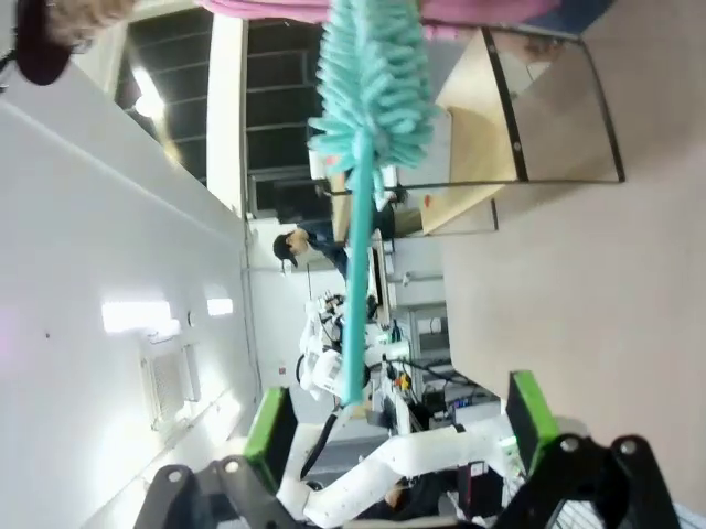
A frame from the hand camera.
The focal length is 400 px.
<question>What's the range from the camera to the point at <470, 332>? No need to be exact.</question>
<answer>99 centimeters</answer>
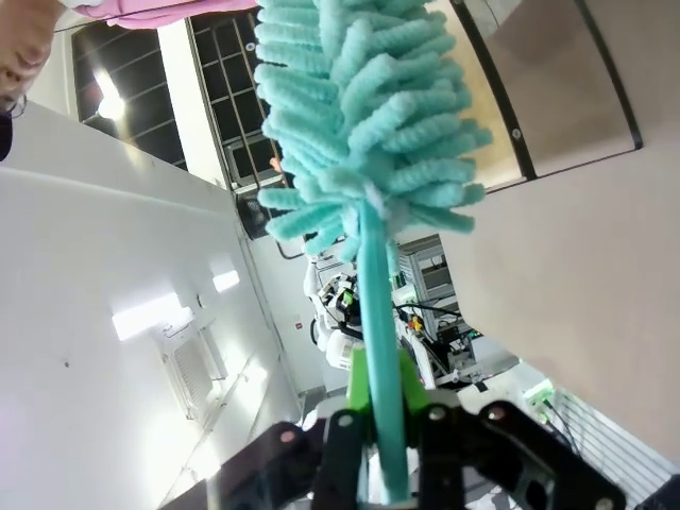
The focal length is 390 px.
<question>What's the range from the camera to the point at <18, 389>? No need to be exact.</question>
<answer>118 centimeters</answer>
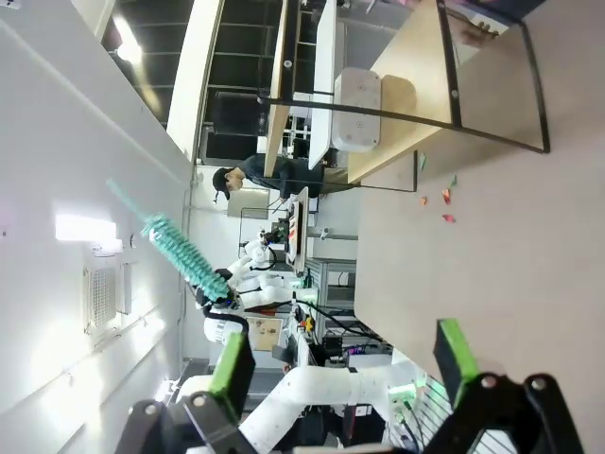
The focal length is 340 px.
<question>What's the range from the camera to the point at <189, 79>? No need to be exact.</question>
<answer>532 centimeters</answer>
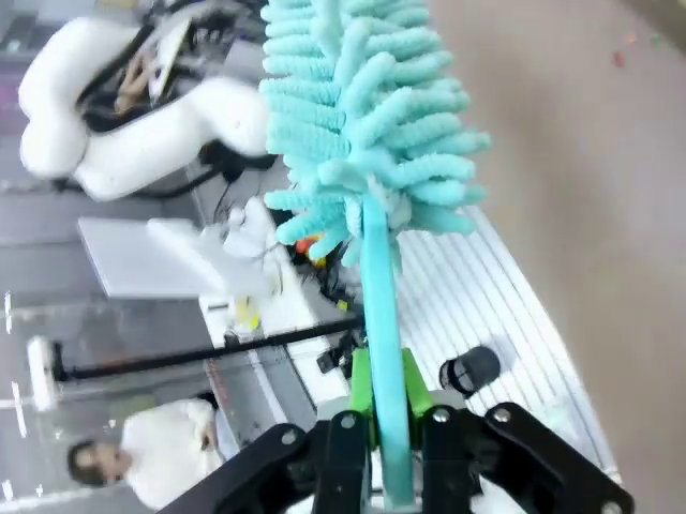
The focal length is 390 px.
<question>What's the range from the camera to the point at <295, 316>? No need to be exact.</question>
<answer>96 centimeters</answer>
